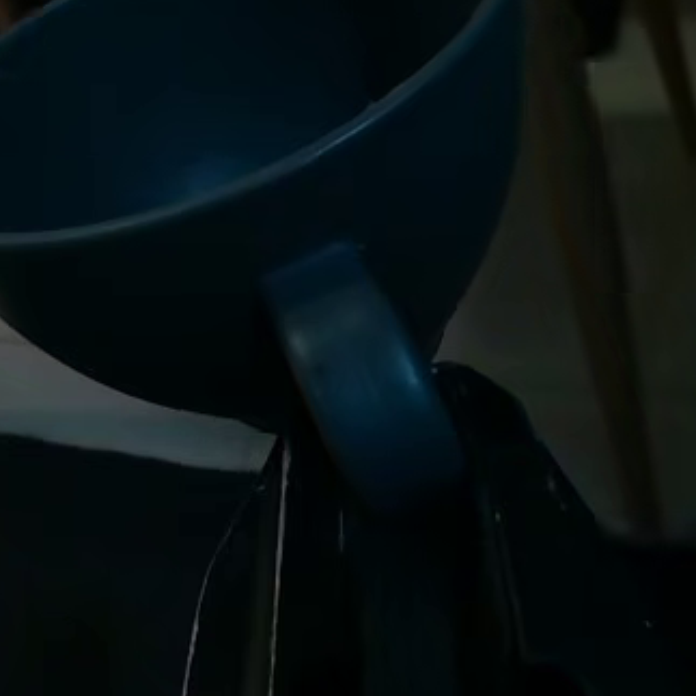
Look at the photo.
required jaw opening for the cup handle seen at x=358, y=371: 1.1 cm.
the blue cup seen at x=322, y=80 z distance from camera: 17.4 cm.
physical length of the cup handle seen at x=358, y=371: 2.7 cm.
